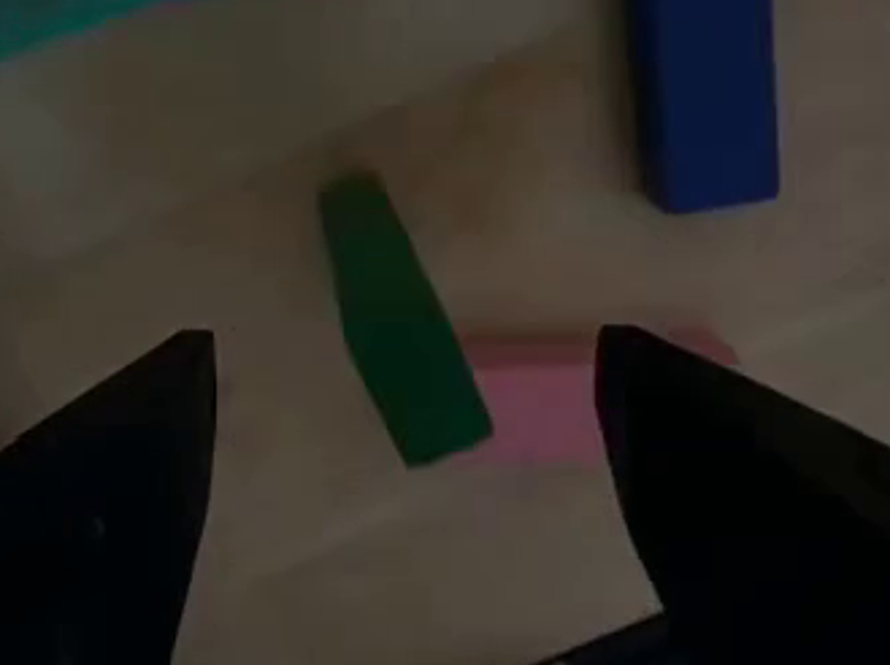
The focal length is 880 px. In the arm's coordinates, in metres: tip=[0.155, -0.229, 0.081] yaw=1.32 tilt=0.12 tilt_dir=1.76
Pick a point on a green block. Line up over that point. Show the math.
Green block: at (404, 341)
Spot straight below the gripper: (350, 221)
Error right in the image ≈ 0.004 m
Error up in the image ≈ -0.007 m
Image right, in the arm's axes = (cos(yaw), sin(yaw)) = (cos(1.32), sin(1.32)) = (0.248, 0.969)
Image up, in the arm's axes = (-sin(yaw), cos(yaw)) = (-0.969, 0.248)
Move = error right * image right + error up * image up = 0.004 * (0.248, 0.969) + (-0.007) * (-0.969, 0.248) = (0.008, 0.002) m
Target = tip + move = (0.155, -0.229) + (0.008, 0.002) = (0.163, -0.227) m
Length of the move = sqrt(0.008^2 + 0.002^2) = 0.008 m
Already lined up (within 0.02 m)? 0.008 < 0.02, so yes
